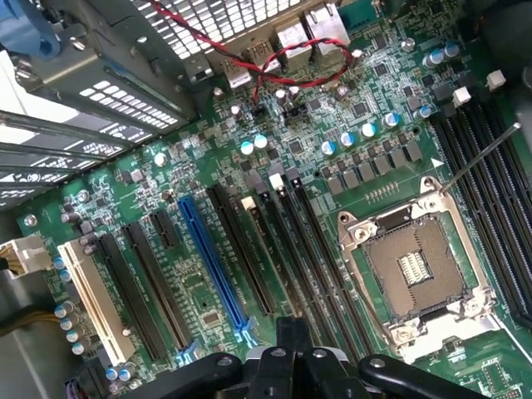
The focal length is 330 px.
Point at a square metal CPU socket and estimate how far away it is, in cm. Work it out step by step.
Position in the image: (414, 266)
Opposite edges: (397, 227), (433, 310)
Span in pixels = sqrt((433 - 397)^2 + (310 - 227)^2) = 90 px
Physical span ≈ 5.9 cm
Depth = focal length * physical span / span in pixels = 330 * 5.9 / 90 = 21.6 cm
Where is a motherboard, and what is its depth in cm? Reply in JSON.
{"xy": [298, 203], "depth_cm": 21.0}
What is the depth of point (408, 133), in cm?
20.4
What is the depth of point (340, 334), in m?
0.213
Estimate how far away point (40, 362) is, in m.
0.204
